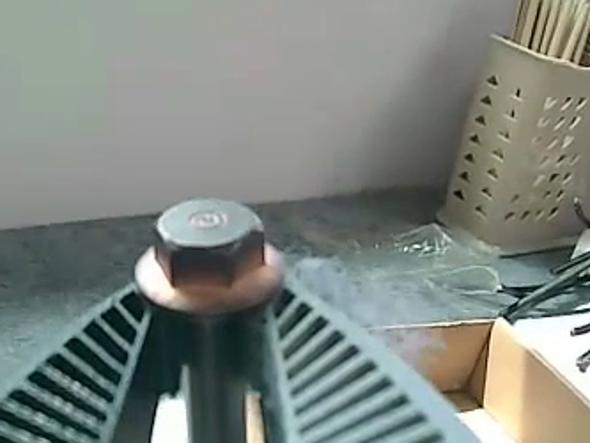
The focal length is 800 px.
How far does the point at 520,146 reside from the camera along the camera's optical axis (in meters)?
0.60

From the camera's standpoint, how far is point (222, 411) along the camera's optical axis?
11.9cm

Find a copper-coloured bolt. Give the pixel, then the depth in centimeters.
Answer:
(211, 250), 11.3 centimeters

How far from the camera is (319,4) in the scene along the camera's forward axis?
566mm

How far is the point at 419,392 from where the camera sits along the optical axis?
98mm

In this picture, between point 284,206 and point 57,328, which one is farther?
point 284,206

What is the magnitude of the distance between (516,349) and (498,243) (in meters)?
0.21

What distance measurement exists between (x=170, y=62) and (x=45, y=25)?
0.09 metres

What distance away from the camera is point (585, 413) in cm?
40.1

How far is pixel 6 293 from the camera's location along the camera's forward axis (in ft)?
1.48

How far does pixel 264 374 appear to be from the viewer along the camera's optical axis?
106 mm

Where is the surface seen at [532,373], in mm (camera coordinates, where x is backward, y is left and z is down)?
(-430, -120, 77)

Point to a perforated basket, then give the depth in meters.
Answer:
(548, 142), 0.606 meters

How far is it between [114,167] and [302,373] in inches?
17.96

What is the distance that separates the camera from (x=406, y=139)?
68.5 centimetres

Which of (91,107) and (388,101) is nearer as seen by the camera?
(91,107)

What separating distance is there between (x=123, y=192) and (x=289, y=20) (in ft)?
0.55

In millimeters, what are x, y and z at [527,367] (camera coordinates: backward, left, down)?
(-433, -119, 75)

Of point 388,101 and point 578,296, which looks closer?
point 578,296
